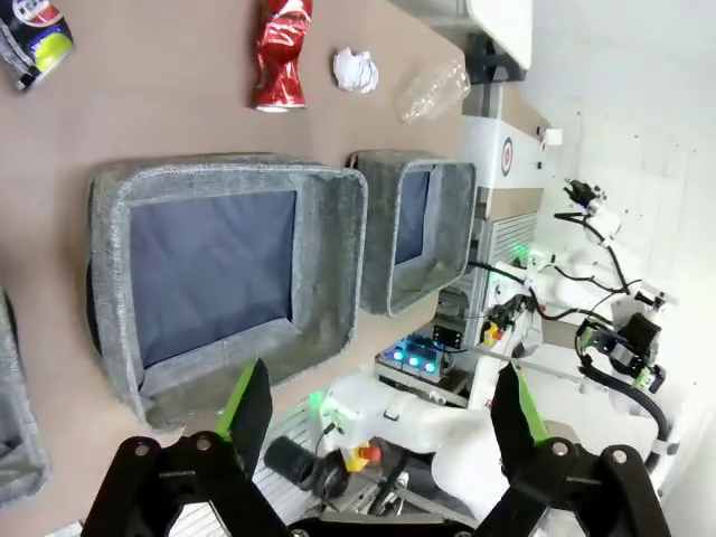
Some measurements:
What's the depth to pixel (x=488, y=178), in metres?
Answer: 1.58 m.
From the viewpoint of this shot, is pixel (x=684, y=318) under 1 m away?
Answer: No.
What's farther from the viewpoint: pixel (x=651, y=511) or pixel (x=188, y=156)?
Answer: Pixel (x=188, y=156).
